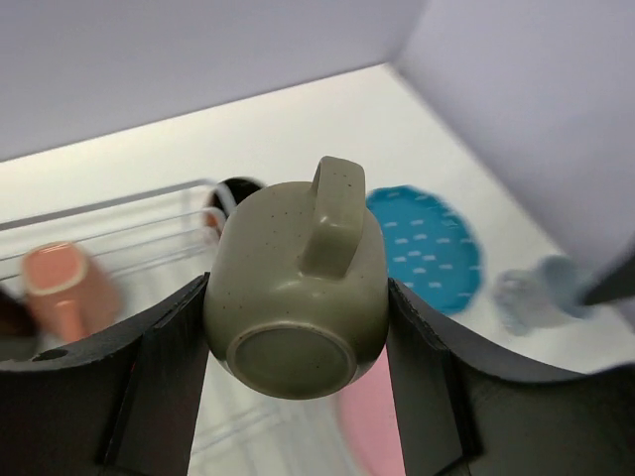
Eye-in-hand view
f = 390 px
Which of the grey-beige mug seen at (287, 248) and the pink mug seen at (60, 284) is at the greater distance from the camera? The pink mug.
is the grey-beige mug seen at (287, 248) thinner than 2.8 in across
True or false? True.
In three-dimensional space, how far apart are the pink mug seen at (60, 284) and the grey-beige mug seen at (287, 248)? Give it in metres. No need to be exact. 0.25 m.
